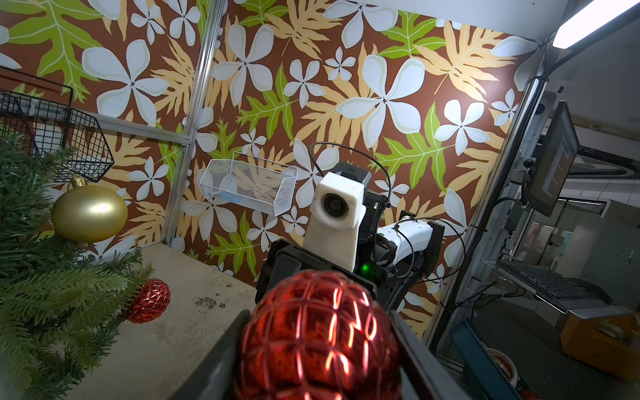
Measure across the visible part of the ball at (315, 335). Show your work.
True span ≈ 4.7 cm
Opposite edges: (244, 335), (393, 335)
Apparent span = 393 − 244 = 149 px
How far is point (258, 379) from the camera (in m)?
0.059
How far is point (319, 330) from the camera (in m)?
0.062
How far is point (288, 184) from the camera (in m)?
0.737
